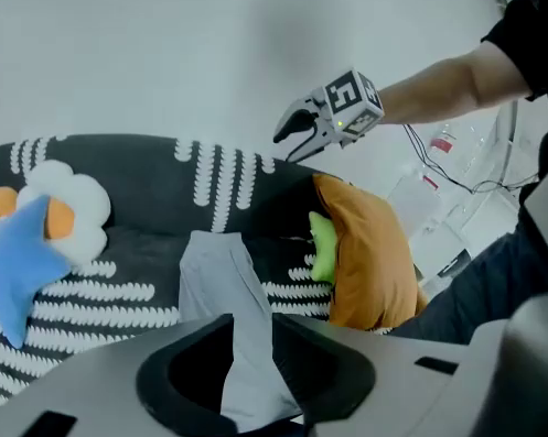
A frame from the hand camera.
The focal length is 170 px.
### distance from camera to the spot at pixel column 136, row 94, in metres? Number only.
0.312

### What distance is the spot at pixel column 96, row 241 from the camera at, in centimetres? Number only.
29.6

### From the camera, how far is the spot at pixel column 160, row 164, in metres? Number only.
0.398

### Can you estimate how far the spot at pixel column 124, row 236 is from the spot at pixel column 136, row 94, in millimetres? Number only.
420

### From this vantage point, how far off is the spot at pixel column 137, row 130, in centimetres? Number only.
36.7

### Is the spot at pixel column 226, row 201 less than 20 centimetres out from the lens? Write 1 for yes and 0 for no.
0

